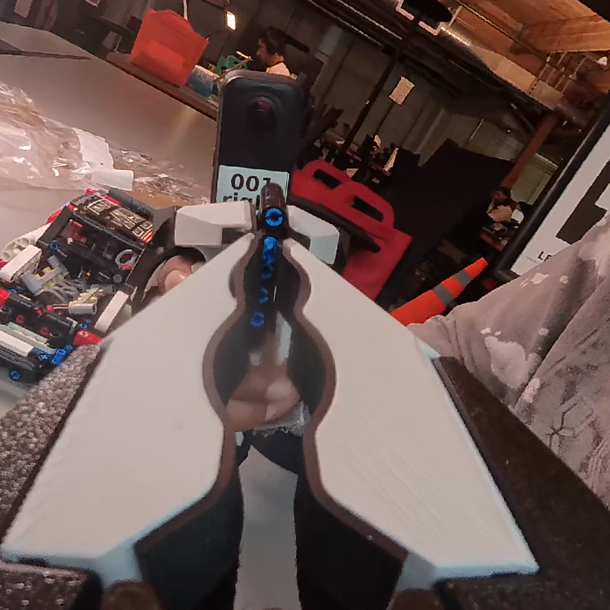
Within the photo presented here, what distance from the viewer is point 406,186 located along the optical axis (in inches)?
64.12

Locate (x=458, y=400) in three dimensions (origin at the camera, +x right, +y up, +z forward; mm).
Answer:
(23, -15, 88)

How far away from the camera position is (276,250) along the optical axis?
131mm

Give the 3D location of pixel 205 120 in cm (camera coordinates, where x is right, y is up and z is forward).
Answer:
(-31.1, 56.4, 164.5)

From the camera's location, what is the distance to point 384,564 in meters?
0.067

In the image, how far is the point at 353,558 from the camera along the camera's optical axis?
7.0 cm

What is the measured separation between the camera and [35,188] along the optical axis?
0.575m

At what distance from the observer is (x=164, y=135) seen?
1111mm

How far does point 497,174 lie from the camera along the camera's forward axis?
132.3 cm

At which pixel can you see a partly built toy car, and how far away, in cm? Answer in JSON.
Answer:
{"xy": [54, 282], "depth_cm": 36.4}

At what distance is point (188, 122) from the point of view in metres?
1.453
